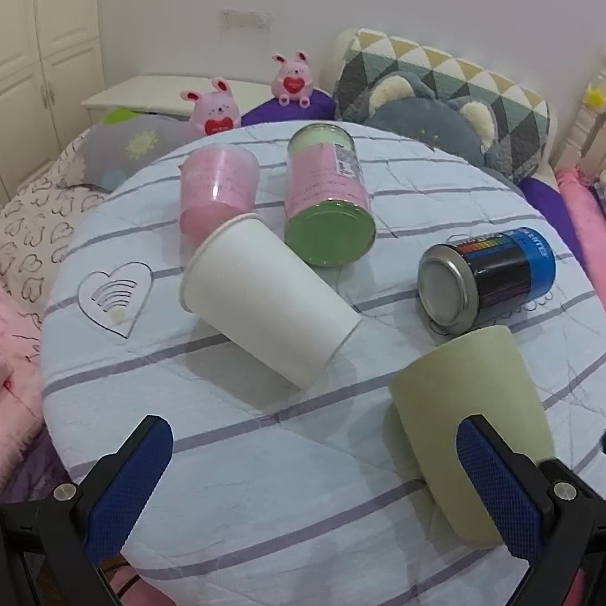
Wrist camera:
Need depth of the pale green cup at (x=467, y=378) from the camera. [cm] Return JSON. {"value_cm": 14.5}
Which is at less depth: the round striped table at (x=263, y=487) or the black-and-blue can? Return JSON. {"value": "round striped table"}
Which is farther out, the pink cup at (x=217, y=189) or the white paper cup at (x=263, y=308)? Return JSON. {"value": "pink cup"}
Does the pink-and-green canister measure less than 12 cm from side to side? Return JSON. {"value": true}
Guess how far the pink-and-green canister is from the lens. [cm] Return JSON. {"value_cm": 21.8}
